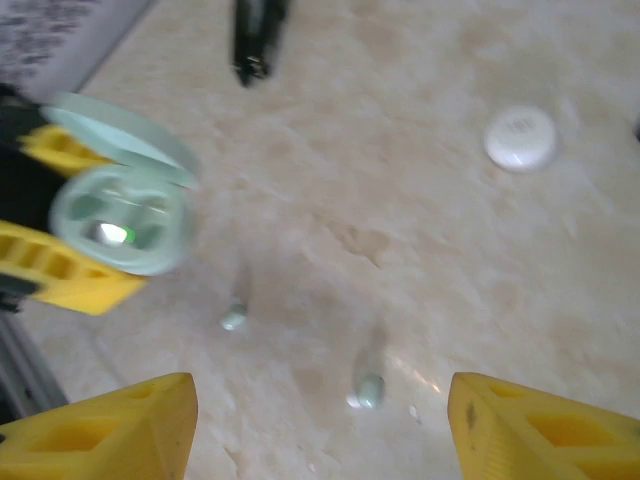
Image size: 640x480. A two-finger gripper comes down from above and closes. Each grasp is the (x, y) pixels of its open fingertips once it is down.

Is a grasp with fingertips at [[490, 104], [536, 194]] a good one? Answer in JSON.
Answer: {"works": true}

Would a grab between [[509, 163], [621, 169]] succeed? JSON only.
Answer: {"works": false, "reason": "finger_hits_object"}

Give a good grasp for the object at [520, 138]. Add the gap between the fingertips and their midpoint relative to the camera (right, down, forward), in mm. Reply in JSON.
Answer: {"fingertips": [[471, 143], [574, 146]], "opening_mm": 71, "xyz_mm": [153, -76, 297]}

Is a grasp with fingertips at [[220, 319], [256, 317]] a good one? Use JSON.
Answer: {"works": true}

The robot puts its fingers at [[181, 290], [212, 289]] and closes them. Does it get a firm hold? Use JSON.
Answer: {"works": false, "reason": "misses"}

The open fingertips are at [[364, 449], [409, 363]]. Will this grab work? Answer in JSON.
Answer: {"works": false, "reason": "slips"}

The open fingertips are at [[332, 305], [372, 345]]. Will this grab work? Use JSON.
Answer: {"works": false, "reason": "misses"}

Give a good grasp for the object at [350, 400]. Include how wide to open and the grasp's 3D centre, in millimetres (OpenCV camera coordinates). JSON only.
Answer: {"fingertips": [[364, 360], [365, 423]], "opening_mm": 41, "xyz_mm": [31, 103, 274]}

